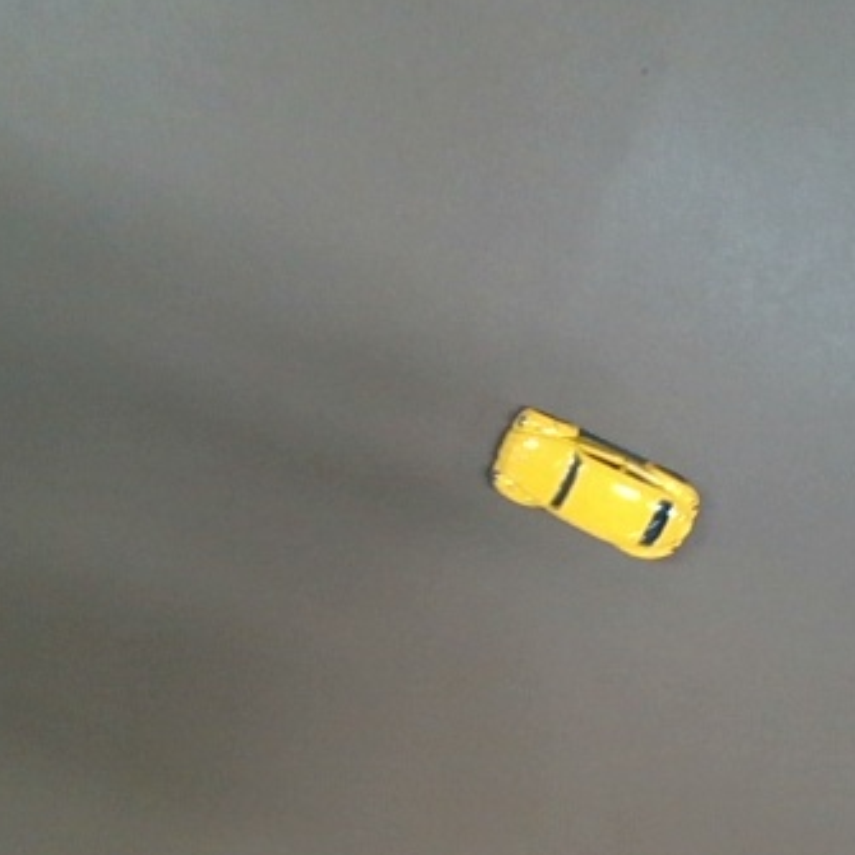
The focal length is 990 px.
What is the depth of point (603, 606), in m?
0.537
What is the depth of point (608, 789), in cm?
56.4
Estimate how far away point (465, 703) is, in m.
0.555
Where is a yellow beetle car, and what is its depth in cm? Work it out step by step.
Location: (618, 498)
Edges: (501, 442), (687, 532)
Size in pixels = sqrt((687 - 501)^2 + (532 - 442)^2) = 207 px
Real size: about 10.4 cm
Depth = focal length * real size / size in pixels = 990 * 10.4 / 207 = 49.7 cm
